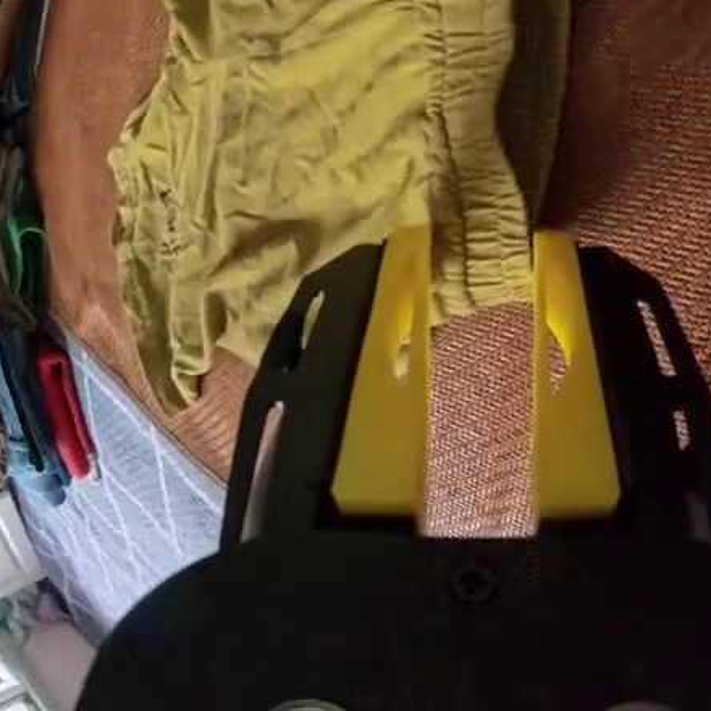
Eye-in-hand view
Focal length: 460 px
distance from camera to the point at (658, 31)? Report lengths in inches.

7.7 in

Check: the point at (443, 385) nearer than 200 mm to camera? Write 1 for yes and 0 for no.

0

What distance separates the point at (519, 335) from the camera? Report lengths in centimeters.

33.9 cm

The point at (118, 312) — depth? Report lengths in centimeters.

79.1 cm

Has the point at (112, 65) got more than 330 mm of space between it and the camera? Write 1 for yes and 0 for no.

1

